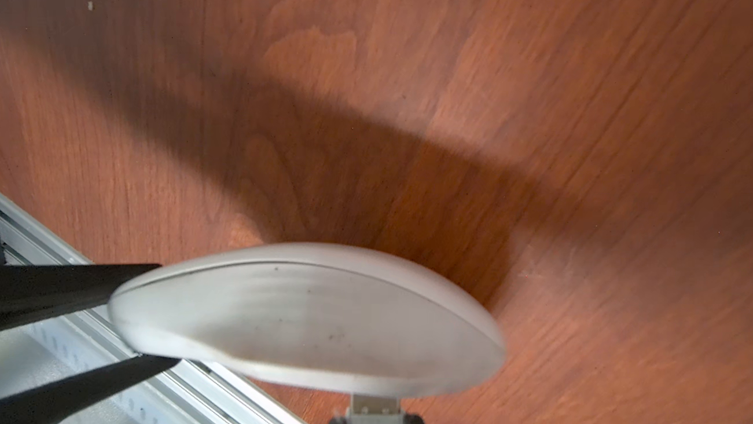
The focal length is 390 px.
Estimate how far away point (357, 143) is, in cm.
12.6
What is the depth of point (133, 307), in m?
0.097
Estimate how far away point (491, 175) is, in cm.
11.3
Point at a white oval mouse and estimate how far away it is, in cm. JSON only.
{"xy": [338, 318], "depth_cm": 9.0}
